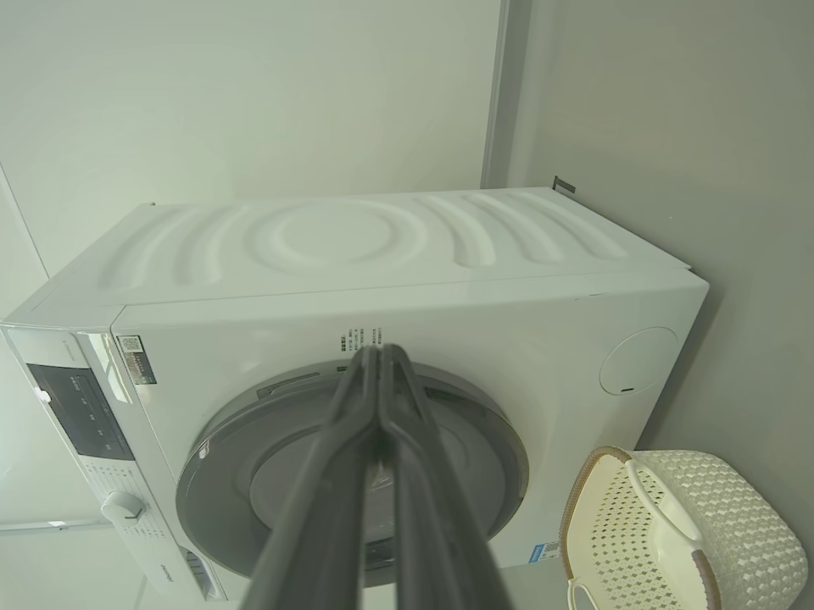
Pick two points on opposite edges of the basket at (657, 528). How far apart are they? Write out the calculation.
True size ≈ 28.1 cm
Endpoints: (561, 528), (788, 528)
Size in the image = 788 - 561 = 227 px
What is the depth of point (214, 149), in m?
0.912
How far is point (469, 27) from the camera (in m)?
0.856
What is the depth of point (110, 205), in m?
0.940
